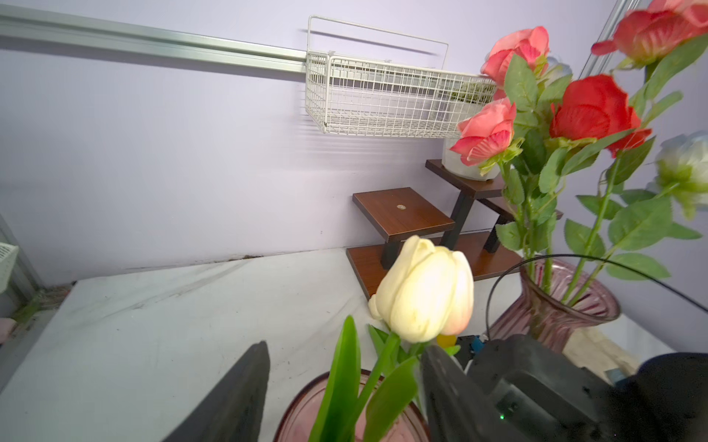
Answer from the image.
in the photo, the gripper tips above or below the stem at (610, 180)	Below.
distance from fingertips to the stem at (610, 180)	35.4 cm.
